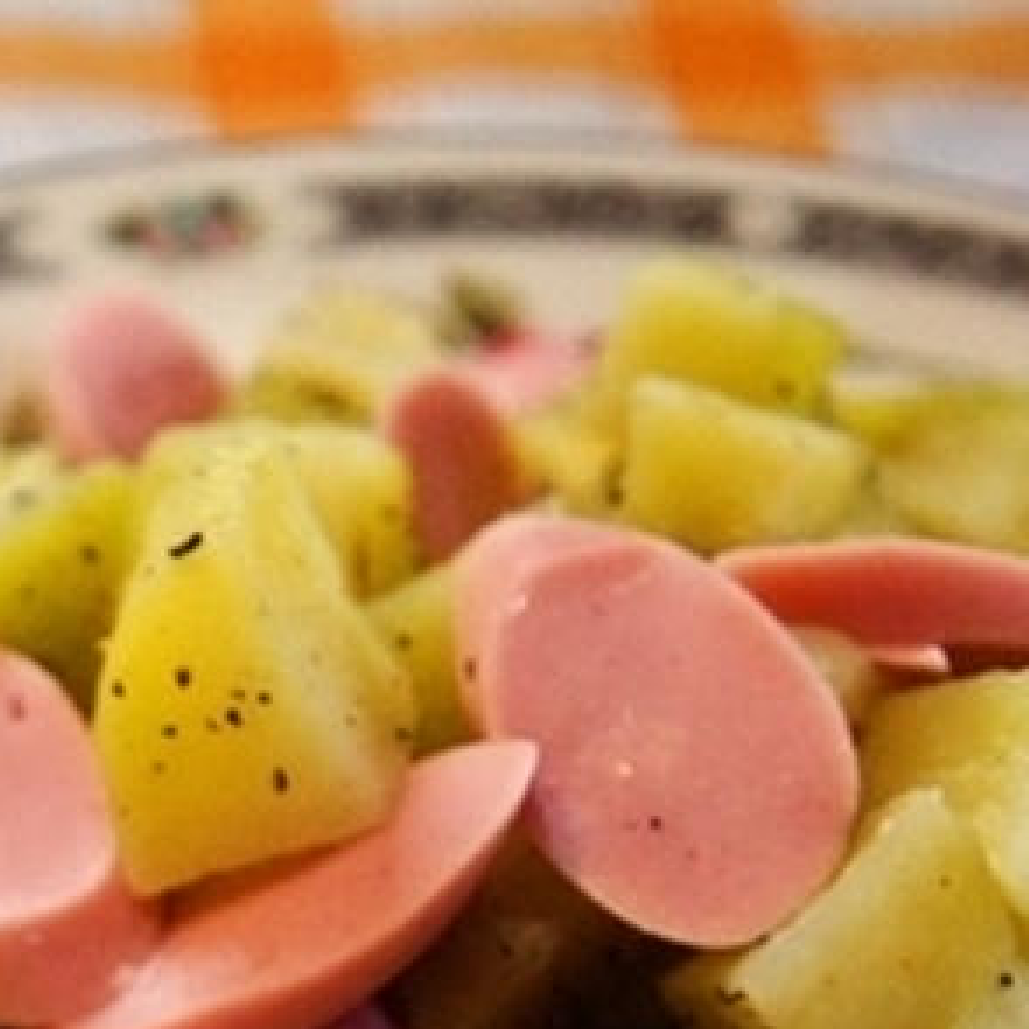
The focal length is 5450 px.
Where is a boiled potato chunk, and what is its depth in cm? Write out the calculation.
Location: (239, 670)
Endpoints: (229, 425), (250, 862)
Apparent span = √((250 − 229)² + (862 − 425)²) = 438 px
Real span ≈ 3.6 cm
Distance = focal length × real span / apparent span = 5450 × 3.6 / 438 = 44.8 cm
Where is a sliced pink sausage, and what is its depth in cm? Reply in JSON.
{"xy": [292, 936], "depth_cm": 44.2}
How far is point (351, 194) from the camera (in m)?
0.567
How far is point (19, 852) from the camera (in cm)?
45.3
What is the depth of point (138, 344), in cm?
52.9
